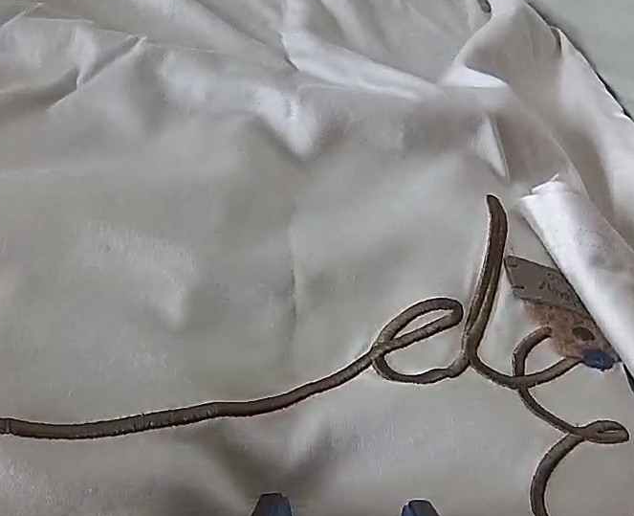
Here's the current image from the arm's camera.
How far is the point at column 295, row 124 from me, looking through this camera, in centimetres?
28.5 centimetres
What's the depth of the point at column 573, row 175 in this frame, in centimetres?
31.8 centimetres
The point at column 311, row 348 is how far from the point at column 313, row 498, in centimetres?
4.7 centimetres
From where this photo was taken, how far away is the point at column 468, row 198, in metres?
0.274 metres
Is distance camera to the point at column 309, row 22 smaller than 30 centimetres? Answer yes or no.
no
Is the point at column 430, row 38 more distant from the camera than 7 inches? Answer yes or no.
yes
